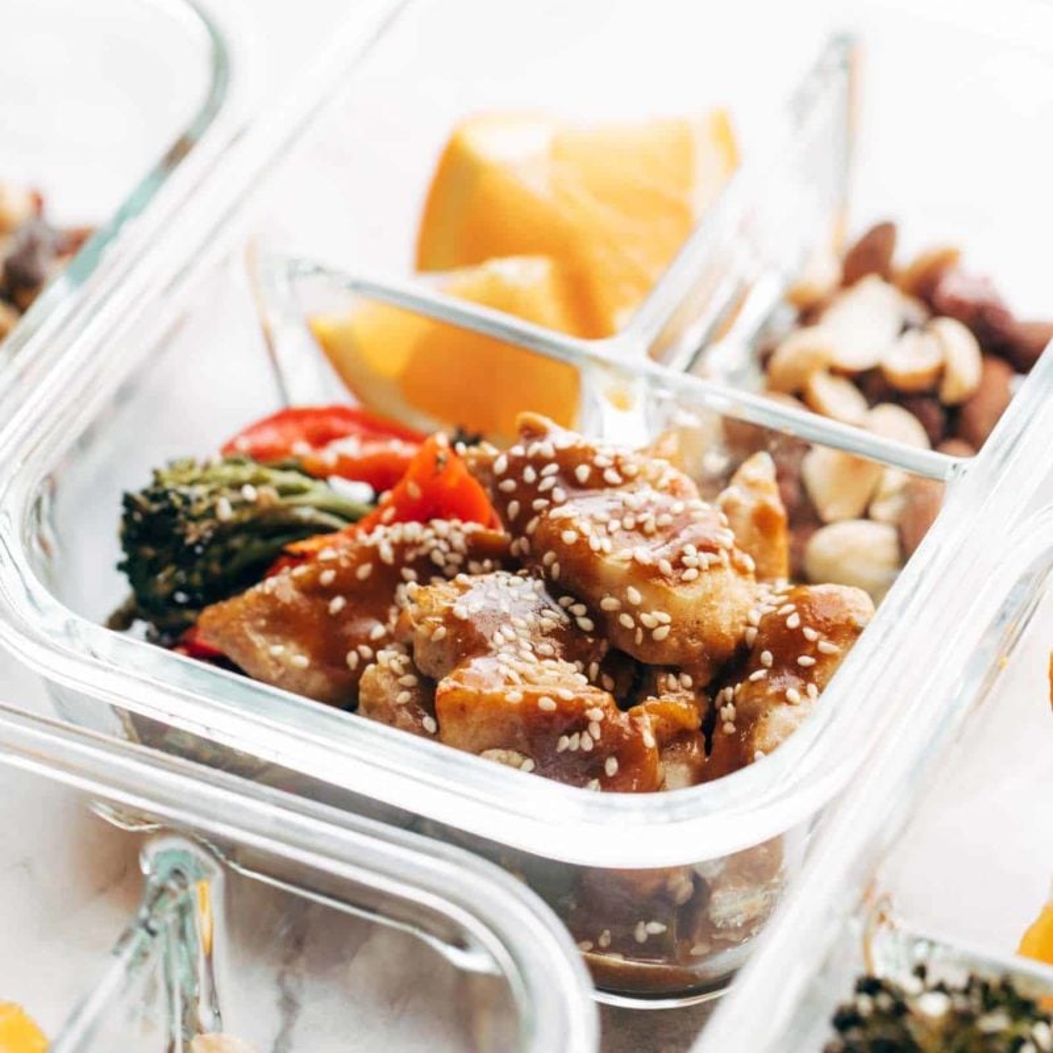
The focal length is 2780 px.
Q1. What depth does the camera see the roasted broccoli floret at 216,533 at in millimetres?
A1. Around 453 mm

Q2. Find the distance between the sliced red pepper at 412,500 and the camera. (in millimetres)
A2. Around 442 mm

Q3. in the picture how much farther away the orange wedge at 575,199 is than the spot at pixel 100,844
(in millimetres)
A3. Around 132 mm

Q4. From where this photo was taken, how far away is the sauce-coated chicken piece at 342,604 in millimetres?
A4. Around 429 mm

